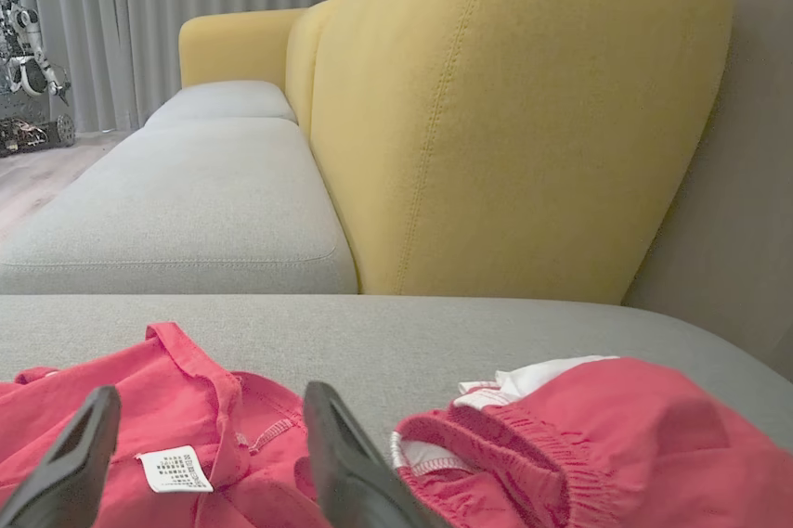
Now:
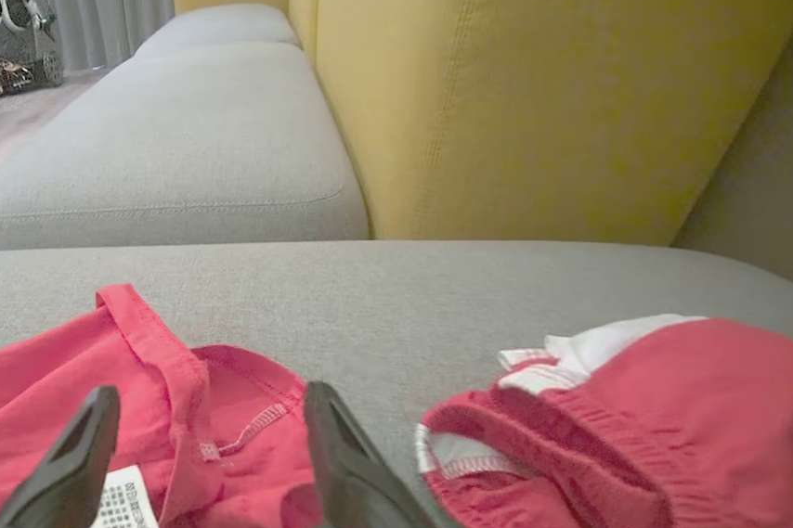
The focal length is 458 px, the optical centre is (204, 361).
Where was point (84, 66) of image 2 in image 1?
[95, 128]
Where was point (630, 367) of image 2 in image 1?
[554, 392]
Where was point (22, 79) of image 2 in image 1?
[37, 138]
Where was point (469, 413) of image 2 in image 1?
[430, 423]
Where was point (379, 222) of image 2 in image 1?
[366, 279]
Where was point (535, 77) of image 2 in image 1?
[493, 165]
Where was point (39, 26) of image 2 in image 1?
[55, 92]
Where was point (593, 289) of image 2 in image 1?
[541, 337]
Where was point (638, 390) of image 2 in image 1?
[557, 408]
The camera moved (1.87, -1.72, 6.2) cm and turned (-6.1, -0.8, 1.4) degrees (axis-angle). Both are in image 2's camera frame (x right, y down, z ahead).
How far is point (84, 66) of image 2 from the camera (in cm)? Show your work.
Match in image 1: (95, 128)
Lens distortion: small
Without the rotation = (95, 128) rotated by (6.1, 0.8, -1.4) degrees = (88, 67)
Disparity in x = 88 - 84 = 4 px, too small to triangulate
Depth: about 330.9 cm
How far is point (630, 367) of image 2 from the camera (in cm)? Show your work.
Match in image 1: (554, 392)
Lens distortion: too large to triangulate
Depth: about 19.6 cm
